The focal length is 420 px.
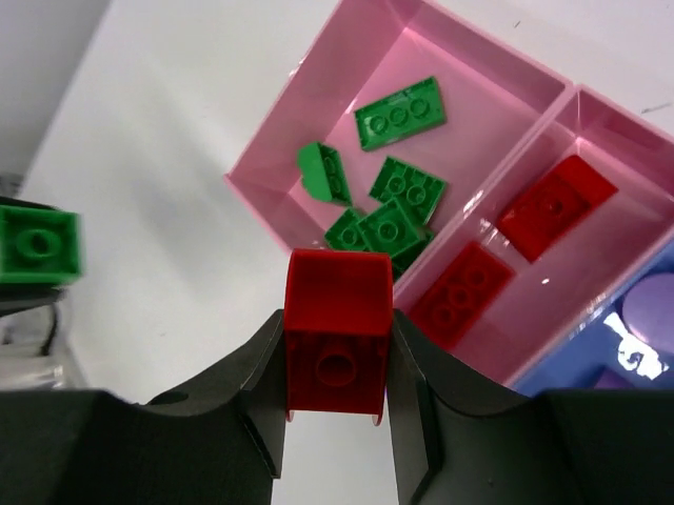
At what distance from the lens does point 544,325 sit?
0.830ft

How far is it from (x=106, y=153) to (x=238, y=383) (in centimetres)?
51.0

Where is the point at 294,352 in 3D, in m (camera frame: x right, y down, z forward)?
(-0.016, 0.030, 0.129)

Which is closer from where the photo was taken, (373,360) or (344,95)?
(373,360)

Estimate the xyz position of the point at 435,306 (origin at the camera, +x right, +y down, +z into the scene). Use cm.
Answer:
(5.9, 3.2, 26.8)

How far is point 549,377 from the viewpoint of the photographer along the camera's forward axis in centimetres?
25.1

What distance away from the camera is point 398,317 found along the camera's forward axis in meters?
0.133

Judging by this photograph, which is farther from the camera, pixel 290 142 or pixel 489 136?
pixel 290 142

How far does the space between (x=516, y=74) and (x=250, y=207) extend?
0.180 m

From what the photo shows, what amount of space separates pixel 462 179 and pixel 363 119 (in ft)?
0.288

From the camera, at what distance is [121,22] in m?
0.490

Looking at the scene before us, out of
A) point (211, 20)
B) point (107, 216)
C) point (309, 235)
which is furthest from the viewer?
point (107, 216)

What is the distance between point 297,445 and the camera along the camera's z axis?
340 millimetres

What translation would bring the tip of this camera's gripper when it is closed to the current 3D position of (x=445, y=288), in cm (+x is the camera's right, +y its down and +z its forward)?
(6.8, -0.2, 11.6)

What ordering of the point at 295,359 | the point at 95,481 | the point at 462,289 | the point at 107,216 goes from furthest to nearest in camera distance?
1. the point at 107,216
2. the point at 462,289
3. the point at 295,359
4. the point at 95,481

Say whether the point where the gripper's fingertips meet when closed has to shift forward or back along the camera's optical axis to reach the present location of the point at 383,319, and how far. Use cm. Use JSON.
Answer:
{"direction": "back", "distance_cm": 1.9}

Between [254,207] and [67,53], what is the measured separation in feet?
1.705

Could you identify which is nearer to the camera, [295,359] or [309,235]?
[295,359]

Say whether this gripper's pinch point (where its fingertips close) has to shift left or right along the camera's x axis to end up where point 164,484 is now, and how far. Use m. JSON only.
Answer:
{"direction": "left", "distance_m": 0.018}

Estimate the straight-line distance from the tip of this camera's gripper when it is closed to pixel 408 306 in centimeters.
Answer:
12.4

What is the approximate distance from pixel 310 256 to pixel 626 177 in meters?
0.205

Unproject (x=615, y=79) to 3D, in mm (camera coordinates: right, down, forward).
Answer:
(162, -107, 245)

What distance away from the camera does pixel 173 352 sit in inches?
16.41

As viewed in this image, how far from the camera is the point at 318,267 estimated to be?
14.0cm

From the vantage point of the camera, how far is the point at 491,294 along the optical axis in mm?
249

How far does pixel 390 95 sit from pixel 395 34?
51 millimetres

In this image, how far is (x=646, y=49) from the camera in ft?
0.782
